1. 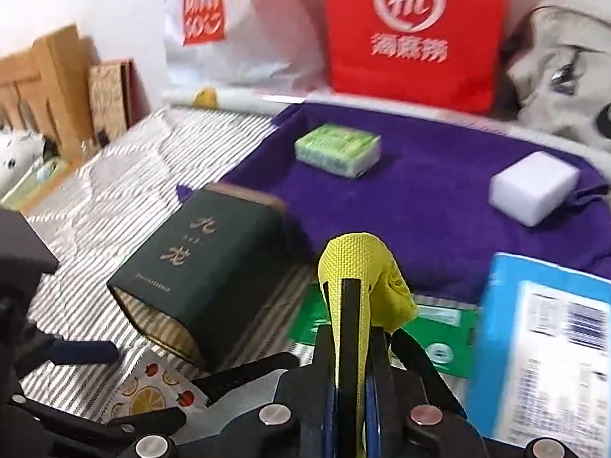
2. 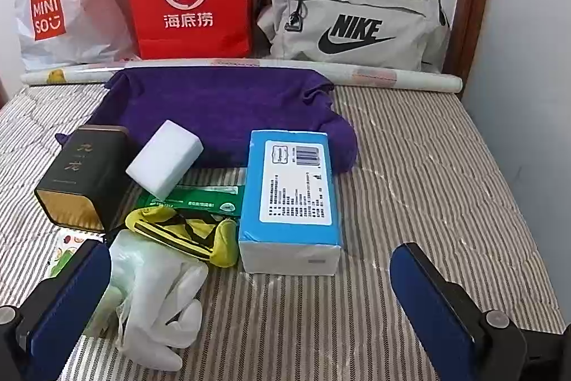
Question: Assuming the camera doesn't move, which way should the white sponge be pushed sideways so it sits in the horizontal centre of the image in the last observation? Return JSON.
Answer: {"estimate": "right"}

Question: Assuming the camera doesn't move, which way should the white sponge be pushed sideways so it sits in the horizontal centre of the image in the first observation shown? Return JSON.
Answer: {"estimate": "left"}

